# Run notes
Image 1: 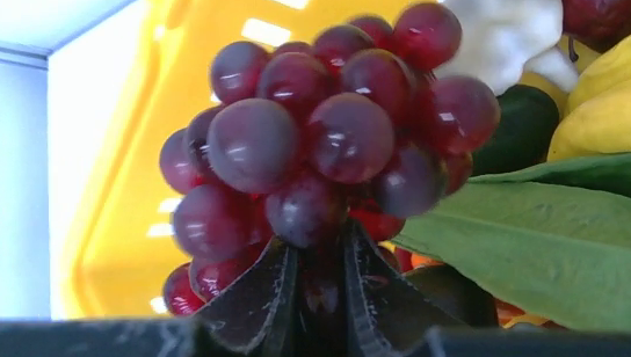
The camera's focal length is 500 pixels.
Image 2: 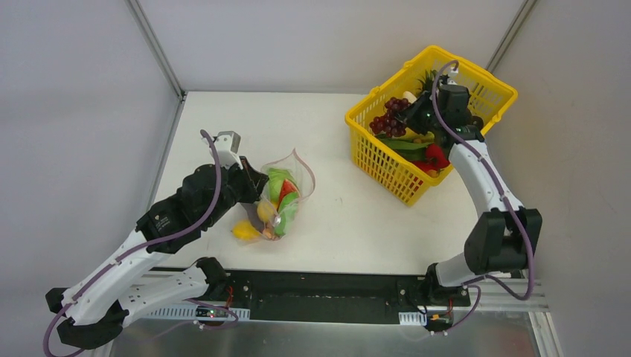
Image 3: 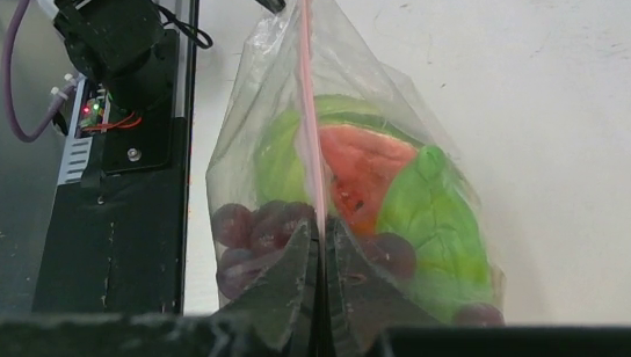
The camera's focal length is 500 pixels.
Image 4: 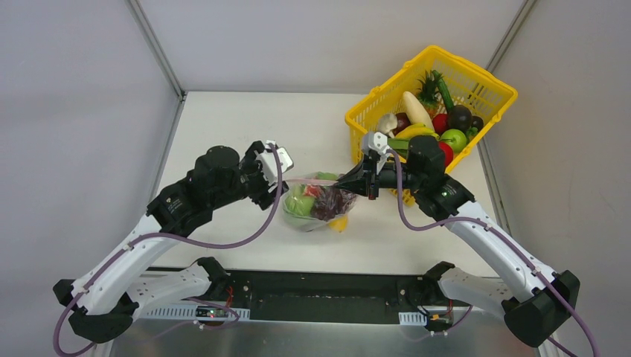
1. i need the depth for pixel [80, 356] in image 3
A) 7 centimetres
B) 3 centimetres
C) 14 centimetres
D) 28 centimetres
B)
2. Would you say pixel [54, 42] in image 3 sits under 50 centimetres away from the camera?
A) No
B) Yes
A)
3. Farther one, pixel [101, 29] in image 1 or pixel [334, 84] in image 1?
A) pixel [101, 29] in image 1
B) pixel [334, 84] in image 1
A)
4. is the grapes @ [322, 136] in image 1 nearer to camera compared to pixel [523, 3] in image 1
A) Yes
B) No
A)
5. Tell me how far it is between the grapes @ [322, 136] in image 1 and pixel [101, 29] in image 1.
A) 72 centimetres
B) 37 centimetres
A)
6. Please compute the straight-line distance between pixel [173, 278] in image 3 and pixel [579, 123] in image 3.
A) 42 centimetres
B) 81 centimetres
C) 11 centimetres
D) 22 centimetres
A)
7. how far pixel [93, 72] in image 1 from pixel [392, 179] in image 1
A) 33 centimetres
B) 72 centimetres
B)
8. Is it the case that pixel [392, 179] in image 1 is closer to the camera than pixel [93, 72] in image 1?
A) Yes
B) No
A)
